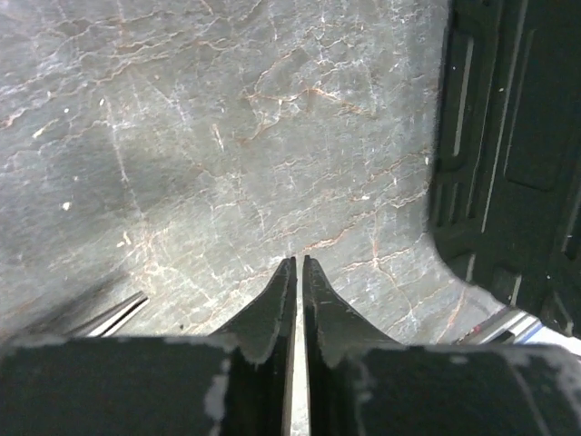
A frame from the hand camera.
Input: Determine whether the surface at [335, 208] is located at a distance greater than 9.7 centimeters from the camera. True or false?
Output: True.
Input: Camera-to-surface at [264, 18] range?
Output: 16.8 centimeters.
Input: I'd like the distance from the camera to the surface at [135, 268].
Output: 17.1 centimeters.
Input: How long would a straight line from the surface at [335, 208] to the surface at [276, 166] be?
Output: 5.1 centimeters.
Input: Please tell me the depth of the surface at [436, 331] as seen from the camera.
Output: 36.2 centimeters.
